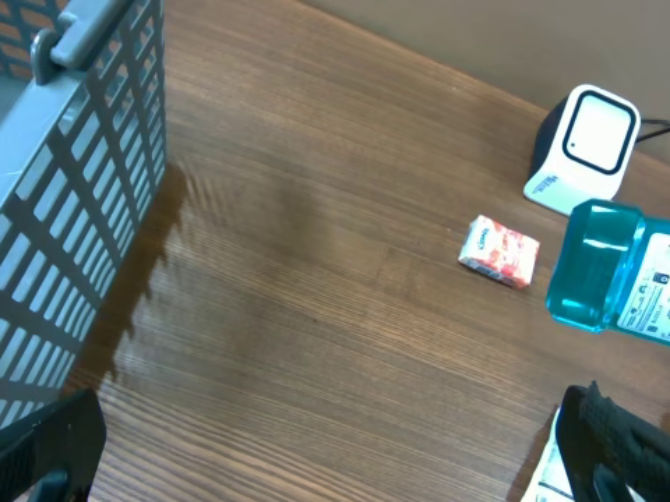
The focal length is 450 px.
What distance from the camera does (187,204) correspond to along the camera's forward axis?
45.4cm

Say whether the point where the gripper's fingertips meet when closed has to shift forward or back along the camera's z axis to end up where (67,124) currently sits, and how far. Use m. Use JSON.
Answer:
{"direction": "forward", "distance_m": 0.114}

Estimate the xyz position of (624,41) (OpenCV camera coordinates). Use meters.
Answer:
(0.327, -0.237, 0.507)

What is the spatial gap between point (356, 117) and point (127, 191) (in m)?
0.293

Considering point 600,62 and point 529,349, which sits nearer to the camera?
point 529,349

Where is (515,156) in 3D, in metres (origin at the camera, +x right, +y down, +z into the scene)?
(0.225, -0.117, 0.563)

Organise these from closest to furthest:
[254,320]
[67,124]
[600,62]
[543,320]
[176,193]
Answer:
[67,124] → [254,320] → [176,193] → [543,320] → [600,62]

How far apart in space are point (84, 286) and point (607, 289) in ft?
1.062

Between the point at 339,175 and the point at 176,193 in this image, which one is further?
the point at 339,175

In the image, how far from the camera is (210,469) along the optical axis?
0.375 meters

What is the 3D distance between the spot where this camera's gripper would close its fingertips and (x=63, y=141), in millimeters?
189

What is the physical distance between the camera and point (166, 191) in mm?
454

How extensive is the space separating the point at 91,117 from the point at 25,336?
122 millimetres

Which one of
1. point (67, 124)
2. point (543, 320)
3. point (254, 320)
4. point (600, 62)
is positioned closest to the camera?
point (67, 124)

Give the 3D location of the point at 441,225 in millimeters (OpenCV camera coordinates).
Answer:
(119, -29, 505)

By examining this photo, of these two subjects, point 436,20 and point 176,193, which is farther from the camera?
point 436,20

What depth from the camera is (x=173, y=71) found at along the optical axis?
50.7 cm

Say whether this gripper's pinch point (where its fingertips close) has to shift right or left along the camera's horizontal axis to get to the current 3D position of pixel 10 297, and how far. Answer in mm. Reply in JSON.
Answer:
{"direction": "left", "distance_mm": 152}

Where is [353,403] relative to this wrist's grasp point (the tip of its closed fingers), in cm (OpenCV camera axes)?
(1.9, 10.7, 32.2)

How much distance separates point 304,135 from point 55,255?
1.054 ft

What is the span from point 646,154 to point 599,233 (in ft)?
1.583

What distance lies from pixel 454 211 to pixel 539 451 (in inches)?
10.23

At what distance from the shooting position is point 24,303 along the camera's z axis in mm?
226

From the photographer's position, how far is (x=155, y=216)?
443 millimetres

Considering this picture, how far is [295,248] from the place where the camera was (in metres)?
0.460

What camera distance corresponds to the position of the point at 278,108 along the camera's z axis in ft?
1.697

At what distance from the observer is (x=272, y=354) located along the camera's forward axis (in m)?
0.419
